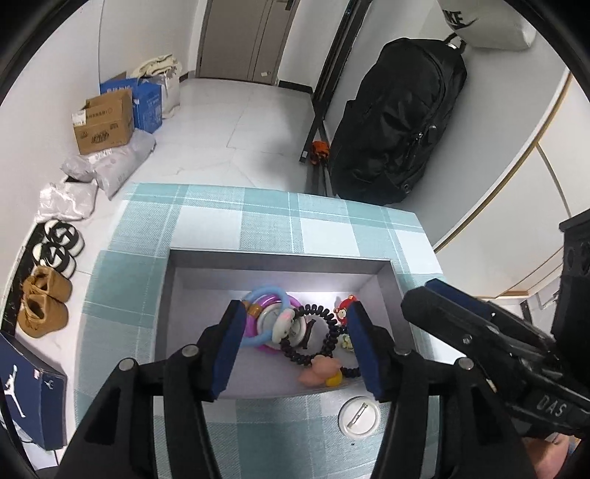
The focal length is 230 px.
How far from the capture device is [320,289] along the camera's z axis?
0.705 feet

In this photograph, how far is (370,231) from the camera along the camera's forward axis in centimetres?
29.6

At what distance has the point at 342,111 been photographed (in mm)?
986

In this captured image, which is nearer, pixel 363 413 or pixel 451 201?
pixel 363 413

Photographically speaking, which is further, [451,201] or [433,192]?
[433,192]

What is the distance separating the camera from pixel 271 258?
16.6cm

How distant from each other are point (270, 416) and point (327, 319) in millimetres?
96

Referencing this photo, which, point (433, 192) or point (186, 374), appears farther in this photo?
point (433, 192)

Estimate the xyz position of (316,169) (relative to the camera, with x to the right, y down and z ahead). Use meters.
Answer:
(0.109, -0.397, 1.053)

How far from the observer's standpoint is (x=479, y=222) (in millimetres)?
342

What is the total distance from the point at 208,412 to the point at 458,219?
1.528ft

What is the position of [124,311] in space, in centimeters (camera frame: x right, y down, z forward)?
(-15.2, 5.4, 15.7)

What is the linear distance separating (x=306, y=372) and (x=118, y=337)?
0.163 m

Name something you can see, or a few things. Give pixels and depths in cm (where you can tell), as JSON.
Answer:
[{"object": "grey open box", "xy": [280, 258], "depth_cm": 16.7}, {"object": "black backpack", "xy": [398, 122], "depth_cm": 33.6}, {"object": "teal checked table", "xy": [258, 217], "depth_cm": 26.1}, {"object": "white pin badge", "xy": [360, 416], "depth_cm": 15.6}, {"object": "red charm", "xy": [343, 307]}]

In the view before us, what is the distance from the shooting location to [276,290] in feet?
0.622

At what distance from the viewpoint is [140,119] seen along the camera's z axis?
789mm

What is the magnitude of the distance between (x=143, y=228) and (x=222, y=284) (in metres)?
0.120

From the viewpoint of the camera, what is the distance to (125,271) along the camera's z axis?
0.581ft
